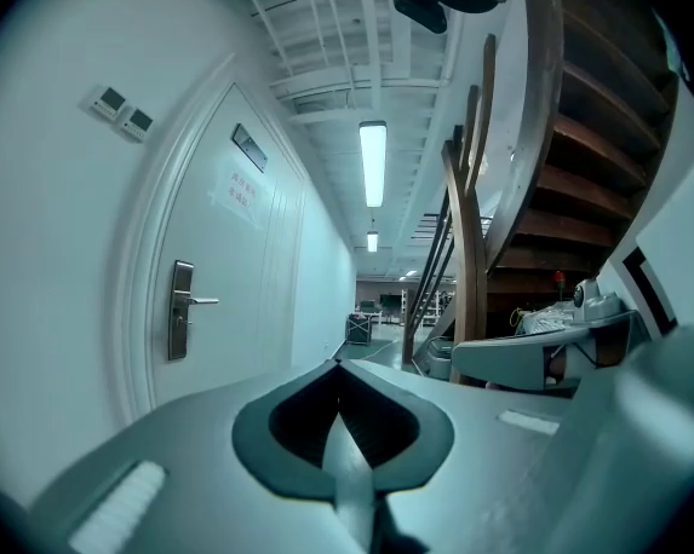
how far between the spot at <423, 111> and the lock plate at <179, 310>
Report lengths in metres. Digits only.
1.90
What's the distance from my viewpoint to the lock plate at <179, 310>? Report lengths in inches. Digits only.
18
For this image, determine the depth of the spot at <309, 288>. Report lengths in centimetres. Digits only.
164
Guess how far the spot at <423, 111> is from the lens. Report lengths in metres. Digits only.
1.07
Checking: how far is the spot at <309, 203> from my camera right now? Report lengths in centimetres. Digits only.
151
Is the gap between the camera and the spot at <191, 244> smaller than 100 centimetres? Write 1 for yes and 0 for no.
1
